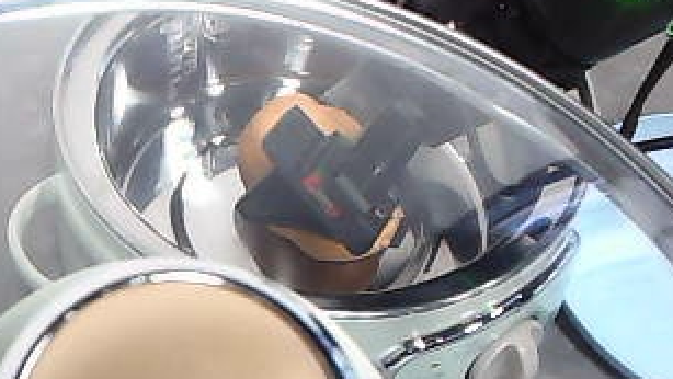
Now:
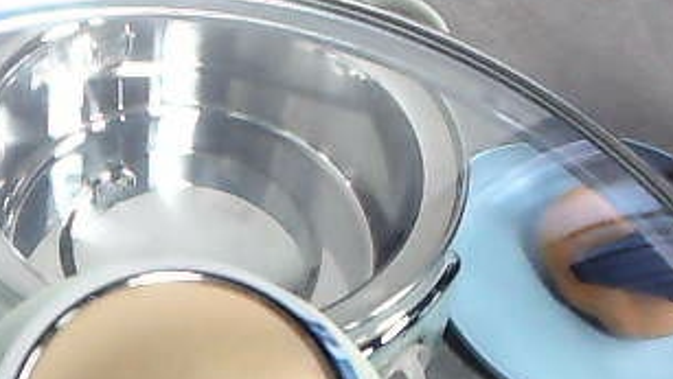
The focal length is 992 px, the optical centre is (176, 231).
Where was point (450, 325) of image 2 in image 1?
[563, 305]
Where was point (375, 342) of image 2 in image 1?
[485, 317]
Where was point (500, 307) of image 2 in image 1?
[615, 290]
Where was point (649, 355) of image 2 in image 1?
out of view
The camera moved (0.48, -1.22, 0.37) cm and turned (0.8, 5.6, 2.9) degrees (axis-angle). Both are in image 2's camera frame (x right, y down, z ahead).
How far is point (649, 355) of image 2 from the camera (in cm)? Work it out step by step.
Match in image 1: out of view, so can't triangulate
Depth by eye ≈ 53.2 cm
